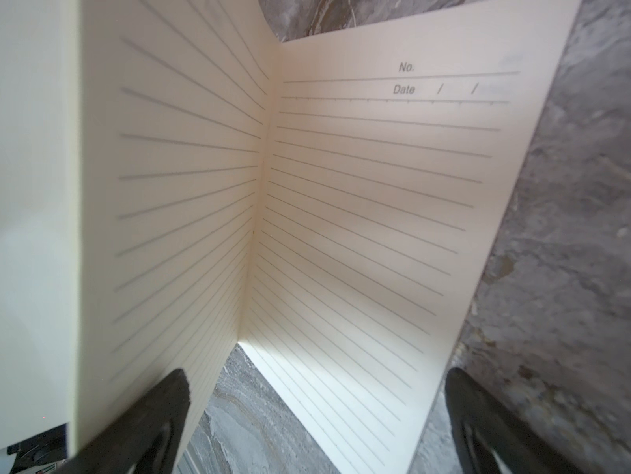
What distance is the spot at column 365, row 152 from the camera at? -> Approximately 12.3 cm
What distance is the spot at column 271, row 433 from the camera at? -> Approximately 19.3 cm
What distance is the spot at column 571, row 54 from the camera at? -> Approximately 7.5 cm
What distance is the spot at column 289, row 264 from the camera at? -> Approximately 16.6 cm
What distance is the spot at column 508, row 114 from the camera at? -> Approximately 8.6 cm
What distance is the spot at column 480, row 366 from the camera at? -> Approximately 9.5 cm
